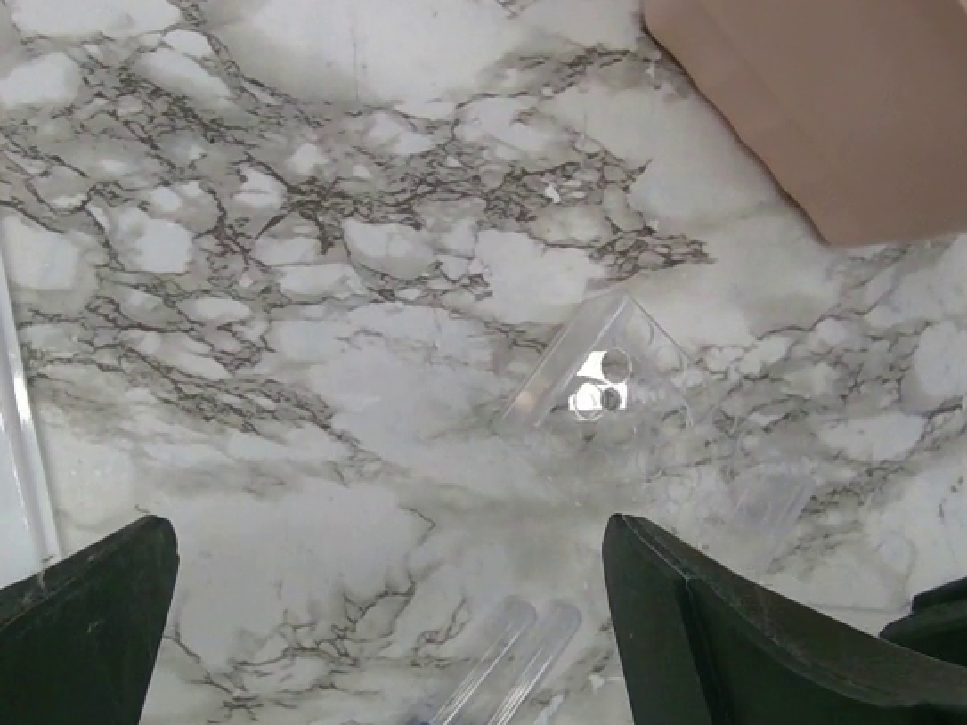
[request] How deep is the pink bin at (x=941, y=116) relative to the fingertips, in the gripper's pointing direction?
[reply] 7.9 inches
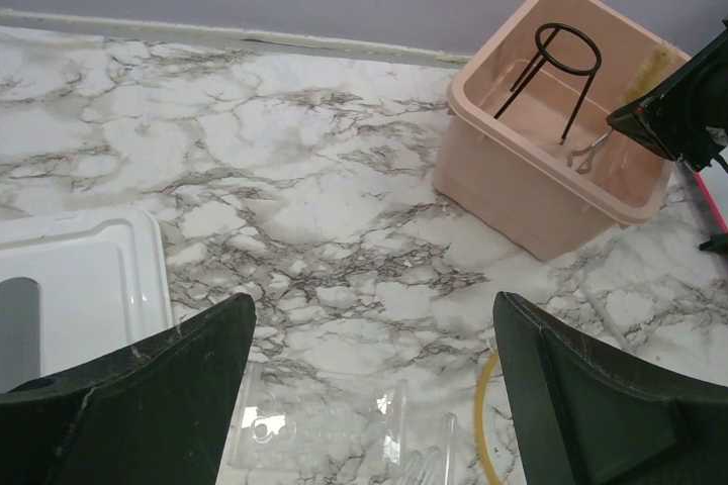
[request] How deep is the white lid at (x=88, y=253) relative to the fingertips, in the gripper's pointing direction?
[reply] 6.3 inches
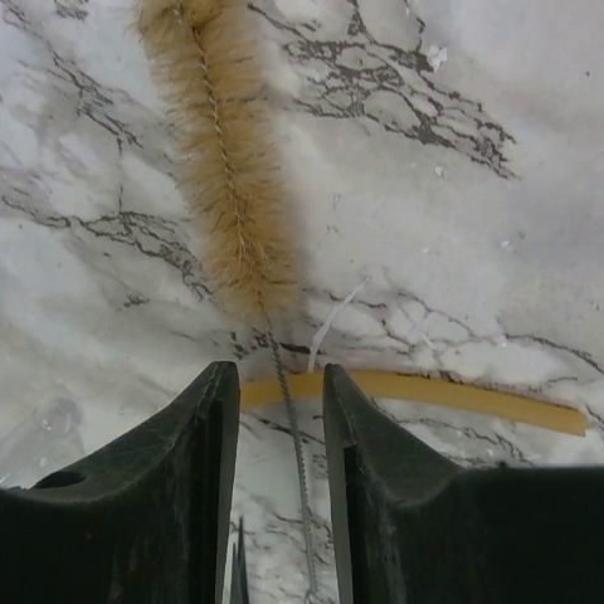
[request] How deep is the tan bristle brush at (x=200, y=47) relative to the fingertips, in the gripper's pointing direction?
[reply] 2.5 inches
